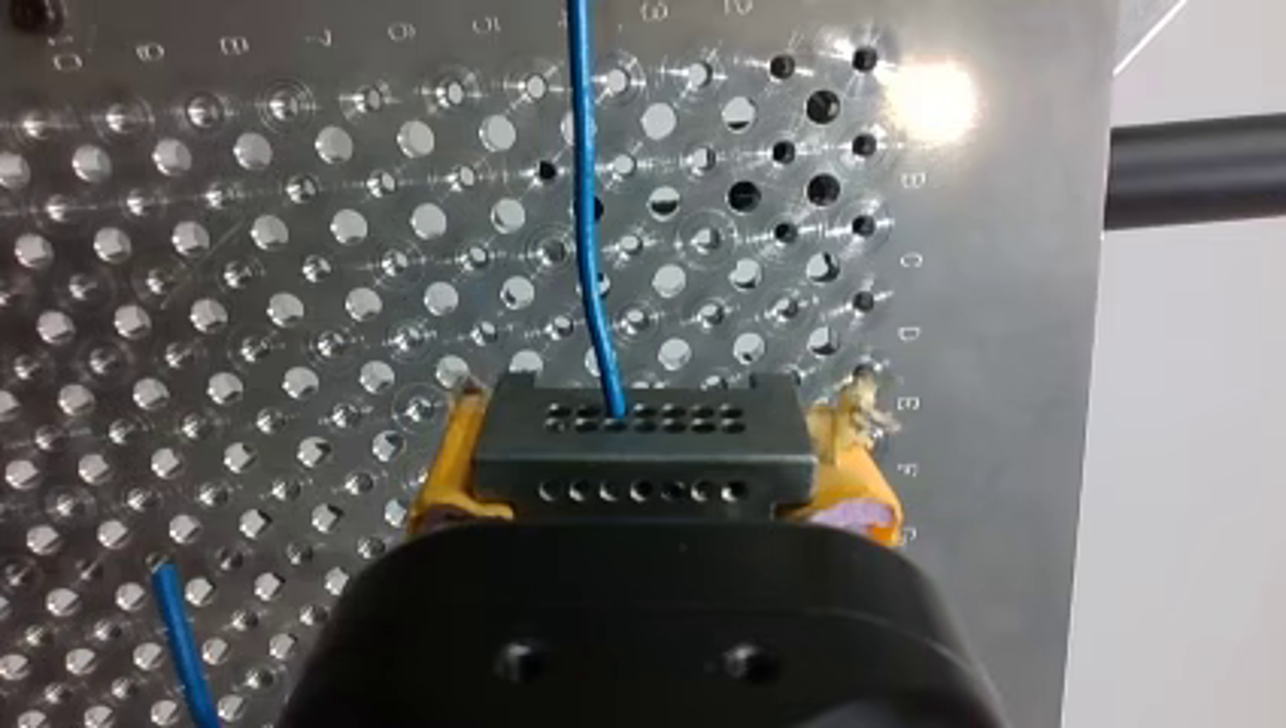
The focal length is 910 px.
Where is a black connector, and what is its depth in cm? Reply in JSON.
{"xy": [638, 435], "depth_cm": 12.4}
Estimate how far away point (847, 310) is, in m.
0.244
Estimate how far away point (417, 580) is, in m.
0.084
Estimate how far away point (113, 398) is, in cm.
24.8
